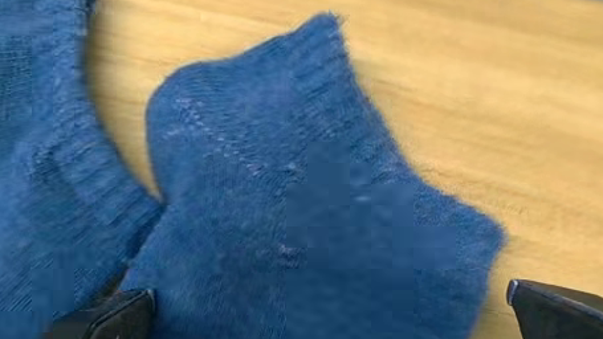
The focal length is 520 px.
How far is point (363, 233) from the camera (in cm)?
11.4
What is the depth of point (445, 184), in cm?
13.2
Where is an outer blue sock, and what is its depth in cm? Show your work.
Position in the image: (317, 277)
Edges: (125, 280), (474, 316)
Apparent size = sqrt((474 - 125)^2 + (316 - 280)^2) = 351 px
True size ≈ 7.4 cm
Distance from the camera = focal length * true size / apparent size = 520 * 7.4 / 351 = 11.0 cm
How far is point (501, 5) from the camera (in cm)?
14.9
